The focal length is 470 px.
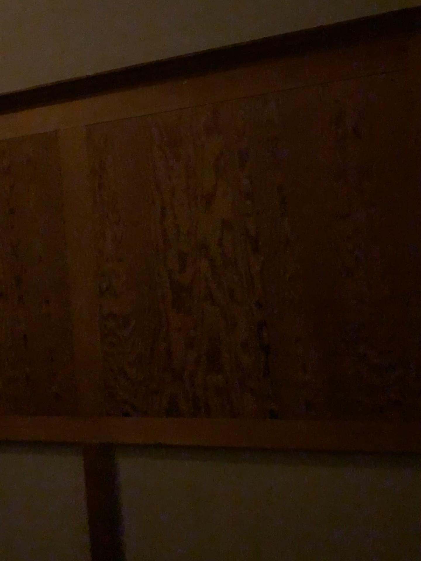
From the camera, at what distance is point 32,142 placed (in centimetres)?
185

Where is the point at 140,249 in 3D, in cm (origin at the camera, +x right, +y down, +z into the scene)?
(-26, -9, 173)

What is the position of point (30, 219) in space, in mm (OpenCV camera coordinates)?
(-708, -219, 1854)

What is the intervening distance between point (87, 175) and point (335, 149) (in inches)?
35.8

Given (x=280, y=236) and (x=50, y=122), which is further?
(x=50, y=122)

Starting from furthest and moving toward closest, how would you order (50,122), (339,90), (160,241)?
(50,122) > (160,241) > (339,90)

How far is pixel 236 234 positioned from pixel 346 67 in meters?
0.64

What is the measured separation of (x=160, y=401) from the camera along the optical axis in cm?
172

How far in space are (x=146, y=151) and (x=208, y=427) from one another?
3.35 ft

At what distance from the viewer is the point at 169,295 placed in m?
1.70

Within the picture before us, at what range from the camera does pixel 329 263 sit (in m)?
1.54

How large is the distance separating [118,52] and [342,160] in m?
0.93

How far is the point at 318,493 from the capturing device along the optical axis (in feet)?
5.24

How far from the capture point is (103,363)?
178 cm

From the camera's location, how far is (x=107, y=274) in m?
1.77

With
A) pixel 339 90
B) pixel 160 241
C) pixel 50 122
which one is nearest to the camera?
pixel 339 90

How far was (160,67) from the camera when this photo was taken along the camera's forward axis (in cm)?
170

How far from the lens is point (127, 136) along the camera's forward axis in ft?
5.69

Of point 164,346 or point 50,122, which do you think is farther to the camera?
point 50,122

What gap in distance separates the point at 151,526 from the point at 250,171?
1.36m

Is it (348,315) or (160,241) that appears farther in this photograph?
(160,241)

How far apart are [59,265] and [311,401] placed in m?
1.06

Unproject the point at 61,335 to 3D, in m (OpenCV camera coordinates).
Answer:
(-0.58, 0.24, 1.82)
